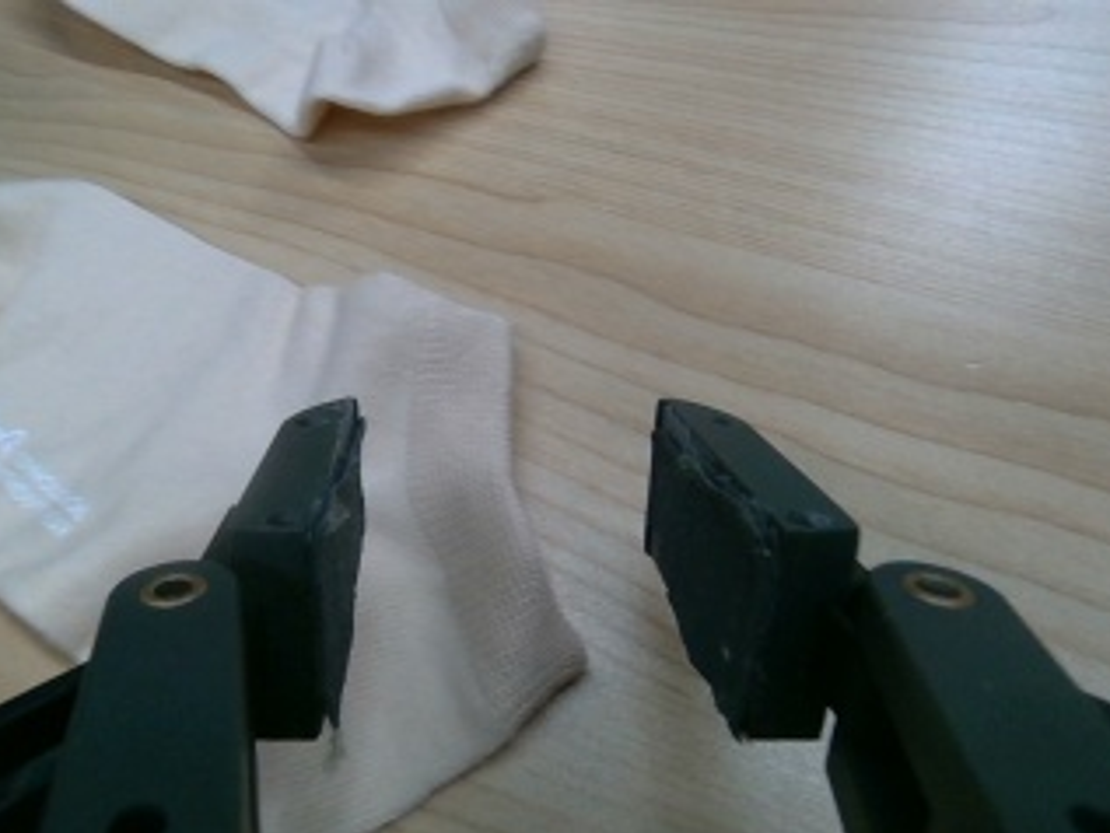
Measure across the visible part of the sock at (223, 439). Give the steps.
Physical span ≈ 8.7 cm
Opposite edges: (54, 642), (353, 285)
Apparent span = √((353 - 54)² + (642 - 285)²) = 466 px
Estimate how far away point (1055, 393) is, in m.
0.12
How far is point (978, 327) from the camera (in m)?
0.13
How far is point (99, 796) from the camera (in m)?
0.05
